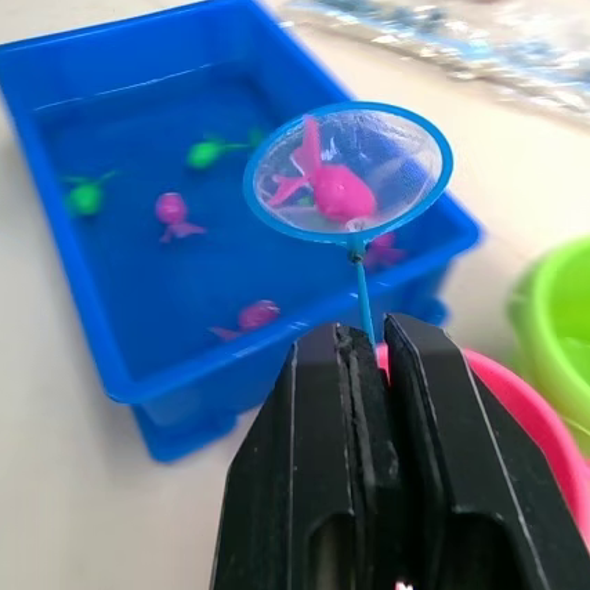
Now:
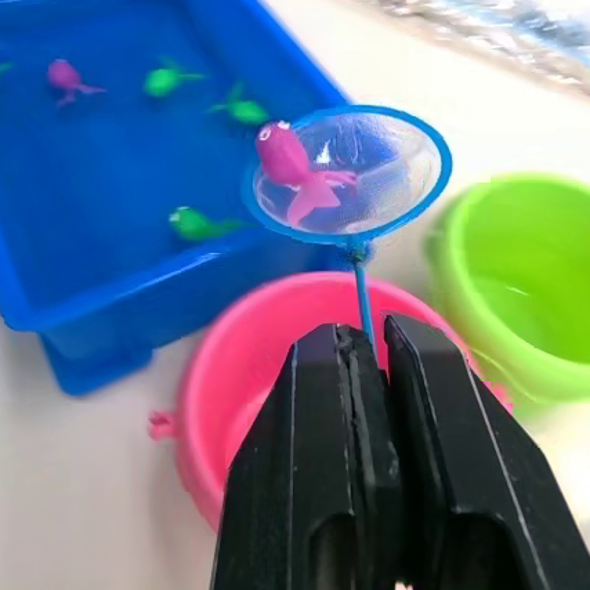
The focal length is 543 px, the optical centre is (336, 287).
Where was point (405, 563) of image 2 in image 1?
on the gripper
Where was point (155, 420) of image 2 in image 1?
hidden
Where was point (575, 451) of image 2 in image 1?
out of view
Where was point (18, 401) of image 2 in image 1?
[110, 468]
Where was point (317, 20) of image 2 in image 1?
[384, 89]
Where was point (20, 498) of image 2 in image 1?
[111, 568]
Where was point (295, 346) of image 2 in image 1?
on the gripper
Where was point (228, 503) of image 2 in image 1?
on the gripper
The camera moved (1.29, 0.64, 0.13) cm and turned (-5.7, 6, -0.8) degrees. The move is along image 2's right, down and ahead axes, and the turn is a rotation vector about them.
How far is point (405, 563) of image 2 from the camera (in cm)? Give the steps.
Match in image 1: it moves with the camera, so can't triangulate
Estimated depth ≈ 6.1 cm
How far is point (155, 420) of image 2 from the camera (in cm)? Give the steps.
Match in image 1: hidden, so can't triangulate
Estimated depth ≈ 25.2 cm
